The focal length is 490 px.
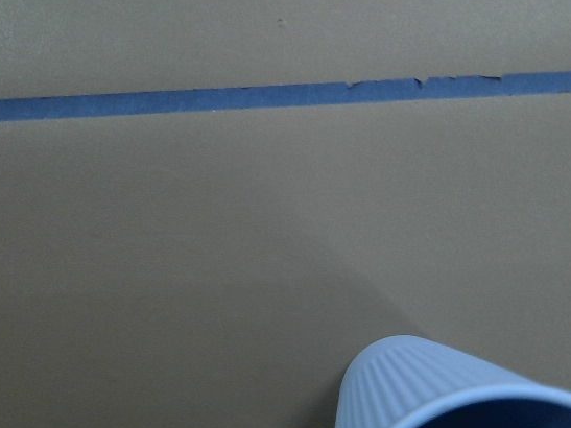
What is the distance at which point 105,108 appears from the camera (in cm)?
21.8

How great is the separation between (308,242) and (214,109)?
73mm

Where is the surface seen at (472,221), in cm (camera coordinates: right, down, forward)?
(8.3, 0.3, 21.3)

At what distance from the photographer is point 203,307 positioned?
0.705 ft

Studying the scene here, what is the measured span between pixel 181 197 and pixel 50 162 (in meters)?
0.060

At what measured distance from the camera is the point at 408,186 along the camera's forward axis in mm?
214

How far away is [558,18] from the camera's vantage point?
0.215 meters

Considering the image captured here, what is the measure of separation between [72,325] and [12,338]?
27 millimetres

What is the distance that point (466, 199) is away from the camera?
0.214 m

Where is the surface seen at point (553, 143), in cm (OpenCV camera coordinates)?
(12.1, -3.2, 21.4)

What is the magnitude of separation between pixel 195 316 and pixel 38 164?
97 millimetres

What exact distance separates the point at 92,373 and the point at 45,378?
0.021 m

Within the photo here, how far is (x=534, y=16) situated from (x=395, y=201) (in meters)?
0.107

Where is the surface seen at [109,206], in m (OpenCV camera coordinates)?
(-0.078, -0.003, 0.217)

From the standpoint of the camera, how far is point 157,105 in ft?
0.715

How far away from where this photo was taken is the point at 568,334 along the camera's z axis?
211 millimetres

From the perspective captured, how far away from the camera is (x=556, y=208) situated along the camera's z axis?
213 millimetres

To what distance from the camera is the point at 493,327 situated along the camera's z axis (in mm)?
212
